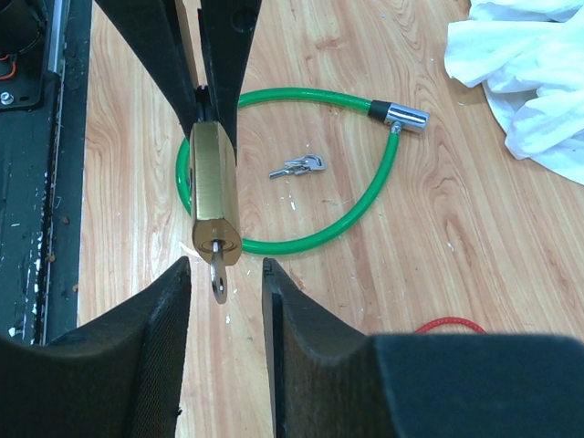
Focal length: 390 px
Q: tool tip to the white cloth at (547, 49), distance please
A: 392 millimeters, roughly.
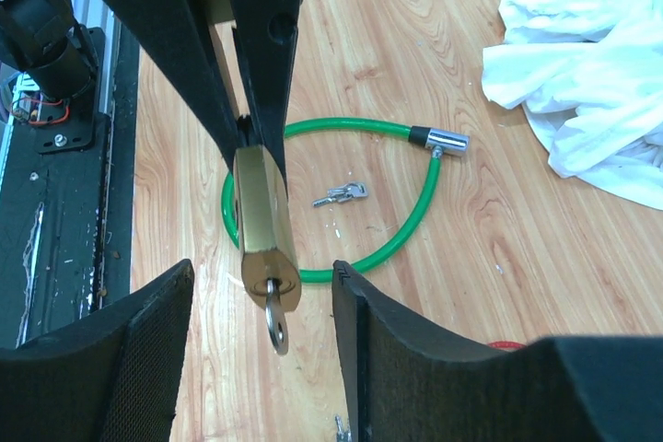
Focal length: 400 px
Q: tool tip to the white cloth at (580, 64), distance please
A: 395 millimeters, roughly.
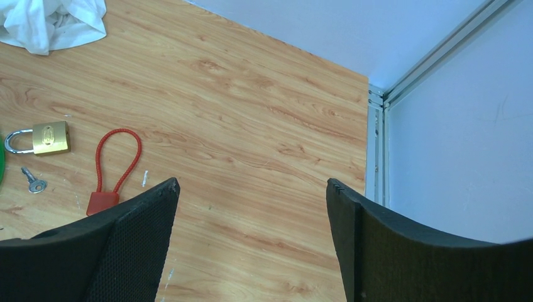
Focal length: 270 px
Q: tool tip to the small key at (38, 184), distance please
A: 369 millimeters, roughly.
